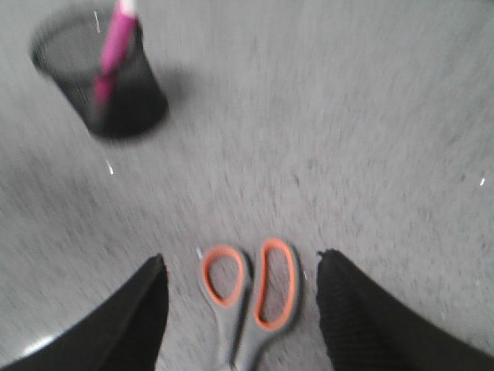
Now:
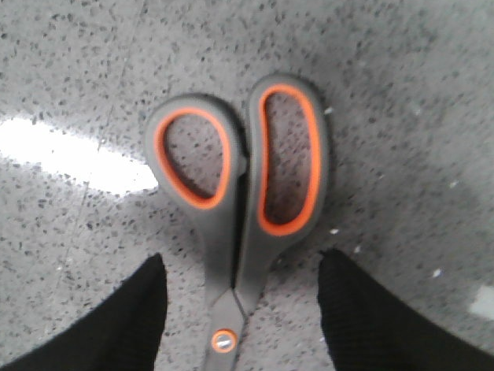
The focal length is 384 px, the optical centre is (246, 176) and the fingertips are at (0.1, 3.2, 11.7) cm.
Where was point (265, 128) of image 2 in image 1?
[265, 265]
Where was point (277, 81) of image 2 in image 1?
[273, 238]
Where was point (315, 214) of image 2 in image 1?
[290, 317]
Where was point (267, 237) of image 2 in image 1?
[259, 330]
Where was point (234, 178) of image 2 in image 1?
[243, 288]
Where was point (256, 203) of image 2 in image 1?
[254, 306]
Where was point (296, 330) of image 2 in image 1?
out of view
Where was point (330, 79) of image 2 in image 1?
[303, 243]
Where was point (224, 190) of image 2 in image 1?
[236, 294]
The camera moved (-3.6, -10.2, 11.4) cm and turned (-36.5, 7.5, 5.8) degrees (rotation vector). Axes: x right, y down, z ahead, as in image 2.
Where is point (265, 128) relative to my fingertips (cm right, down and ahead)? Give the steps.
In image 1: (265, 265)
Lens distortion: small
Corrected for the turn = (265, 265) rotated by (36.5, -7.5, -5.8) degrees = (209, 10)
Shift in y = 10 - 128 = -118 px
Pixels from centre = 10 - 176 = -166 px
Depth = (focal length * move down - pixels from centre * move ahead) / shift = (384 * (-10.2) - (-166) * 11.4) / (-118) = (-3916.8 - (-1892.4)) / (-118) = -2024.4 / (-118) = 17.2 cm
Right of the camera = (x - centre x) * depth / focal length = (265 - 246) * 17.2 / 384 = 0.9 cm
Down from the camera = (y - centre y) * depth / focal length = (128 - 176) * 17.2 / 384 = -2.1 cm
From the fingertips = (right, down, depth) - fingertips = (0.9, -2.1, 17.2) - (0.1, 3.2, 11.7) = (0.8, -5.3, 5.5) cm
Would closing now pinch that exact spot? no
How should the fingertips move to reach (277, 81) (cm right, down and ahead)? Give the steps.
In image 1: (273, 238)
Lens distortion: small
Corrected for the turn = (273, 238) rotated by (36.5, -7.5, -5.8) degrees = (214, -23)
Shift in y = -23 - 81 = -104 px
Pixels from centre = -23 - 176 = -199 px
Depth = (focal length * move down - pixels from centre * move ahead) / shift = (384 * (-10.2) - (-199) * 11.4) / (-104) = (-3916.8 - (-2268.6)) / (-104) = -1648.2 / (-104) = 15.8 cm
Right of the camera = (x - centre x) * depth / focal length = (277 - 246) * 15.8 / 384 = 1.3 cm
Down from the camera = (y - centre y) * depth / focal length = (81 - 176) * 15.8 / 384 = -3.9 cm
From the fingertips = (right, down, depth) - fingertips = (1.3, -3.9, 15.8) - (0.1, 3.2, 11.7) = (1.2, -7.1, 4.1) cm
Would closing now pinch that exact spot? no
